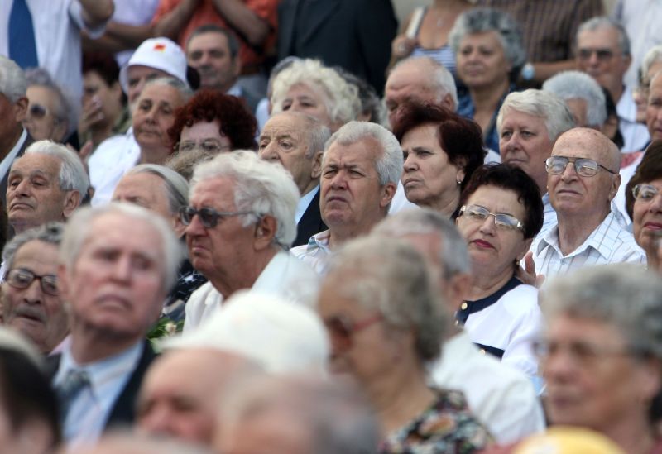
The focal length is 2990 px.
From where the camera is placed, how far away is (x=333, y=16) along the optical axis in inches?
827

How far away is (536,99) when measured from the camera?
16.2 m

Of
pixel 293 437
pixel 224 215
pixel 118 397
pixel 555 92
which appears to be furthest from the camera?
pixel 555 92

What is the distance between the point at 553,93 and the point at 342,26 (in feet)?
15.5

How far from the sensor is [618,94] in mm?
19734

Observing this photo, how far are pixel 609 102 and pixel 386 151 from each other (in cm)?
389

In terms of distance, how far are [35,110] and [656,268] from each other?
767 cm

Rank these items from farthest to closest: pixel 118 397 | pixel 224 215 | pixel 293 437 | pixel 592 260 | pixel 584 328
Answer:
pixel 592 260 > pixel 224 215 > pixel 118 397 > pixel 584 328 > pixel 293 437

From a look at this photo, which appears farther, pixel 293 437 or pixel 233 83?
pixel 233 83

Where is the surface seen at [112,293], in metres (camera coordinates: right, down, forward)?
(-0.67, 0.20, 9.11)

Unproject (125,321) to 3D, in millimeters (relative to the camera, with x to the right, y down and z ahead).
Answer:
(-631, 289, 9180)

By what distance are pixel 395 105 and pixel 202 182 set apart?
5.48 m

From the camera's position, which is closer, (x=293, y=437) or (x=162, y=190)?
(x=293, y=437)

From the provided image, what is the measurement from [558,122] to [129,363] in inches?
278

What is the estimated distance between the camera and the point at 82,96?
21.0 metres

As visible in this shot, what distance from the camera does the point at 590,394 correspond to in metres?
7.75

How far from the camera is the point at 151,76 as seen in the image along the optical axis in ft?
63.0

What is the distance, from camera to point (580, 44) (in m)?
19.7

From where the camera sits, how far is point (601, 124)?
1748 centimetres

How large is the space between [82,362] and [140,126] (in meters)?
8.54

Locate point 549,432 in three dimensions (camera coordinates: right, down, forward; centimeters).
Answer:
(52, 49, 712)

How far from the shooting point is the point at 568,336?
777cm

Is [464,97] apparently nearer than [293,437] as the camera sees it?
No
